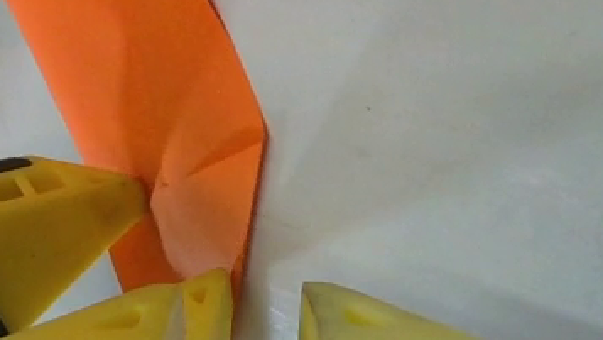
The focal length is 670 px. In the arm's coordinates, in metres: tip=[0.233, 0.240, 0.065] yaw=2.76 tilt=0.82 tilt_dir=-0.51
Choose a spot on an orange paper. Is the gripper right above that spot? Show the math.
Orange paper: at (132, 49)
Going straight down, the gripper lands at: (447, 183)
Gap right in the image ≈ -0.101 m
Gap up in the image ≈ 0.004 m
Image right, in the arm's axes = (cos(yaw), sin(yaw)) = (cos(2.76), sin(2.76)) = (-0.928, 0.372)
Image up, in the arm's axes = (-sin(yaw), cos(yaw)) = (-0.372, -0.928)
Move = gap right × image right + gap up × image up = -0.101 × (-0.928, 0.372) + 0.004 × (-0.372, -0.928) = (0.092, -0.041) m
Goal = tip + move = (0.233, 0.240) + (0.092, -0.041) = (0.325, 0.199) m
Distance to move = √(0.092² + (-0.041)²) = 0.101 m
Lined up (within 0.02 m)? 0.101 ≥ 0.02, so no
